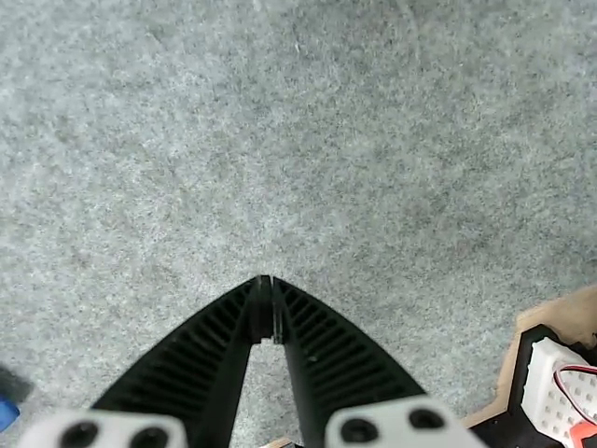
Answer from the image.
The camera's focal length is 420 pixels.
[request] whether the spot at x=407, y=158 is farther from the viewer than the spot at x=84, y=342
[a] Yes [b] No
[reply] [b]
[request] the depth at the spot at x=376, y=356?
[a] 3 cm [b] 9 cm [c] 5 cm
[reply] [b]
[request] So how far away from us is the spot at x=267, y=196 in this picture?
[a] 13 cm [b] 23 cm
[reply] [b]
[request] Distance between the spot at x=376, y=356 and the spot at x=314, y=291 please
[a] 39 cm [b] 62 cm [c] 15 cm [d] 25 cm
[reply] [c]
[request] Of the two, the spot at x=157, y=357 and the spot at x=437, y=272, which one is farther back?
[a] the spot at x=157, y=357 [b] the spot at x=437, y=272
[reply] [b]
